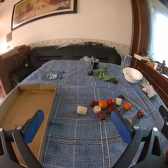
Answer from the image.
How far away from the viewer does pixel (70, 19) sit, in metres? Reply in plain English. The camera is 1.208 meters from pixel (70, 19).
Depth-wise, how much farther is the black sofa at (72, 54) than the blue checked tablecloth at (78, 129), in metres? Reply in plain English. Roughly 1.132 meters farther from the camera.
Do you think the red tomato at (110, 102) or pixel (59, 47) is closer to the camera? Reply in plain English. The closer one is the red tomato at (110, 102).
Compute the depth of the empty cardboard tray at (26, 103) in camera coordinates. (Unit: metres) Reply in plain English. About 0.242 meters.
